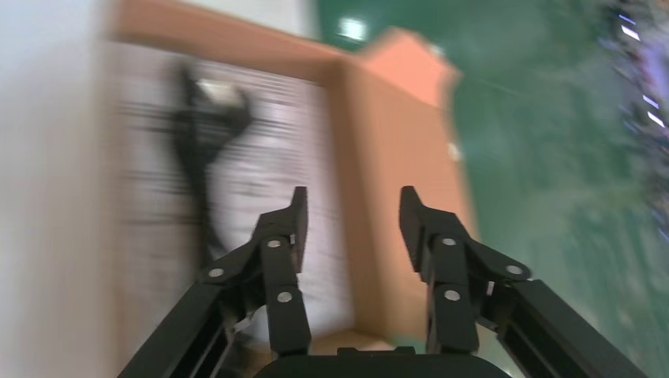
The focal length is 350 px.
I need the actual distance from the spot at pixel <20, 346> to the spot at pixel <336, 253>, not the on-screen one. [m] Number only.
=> 0.207
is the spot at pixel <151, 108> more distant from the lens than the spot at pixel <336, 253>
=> No.
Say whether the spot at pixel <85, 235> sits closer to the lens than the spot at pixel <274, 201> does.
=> Yes.
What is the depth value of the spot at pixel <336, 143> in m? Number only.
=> 0.317
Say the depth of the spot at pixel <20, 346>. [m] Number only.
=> 0.177
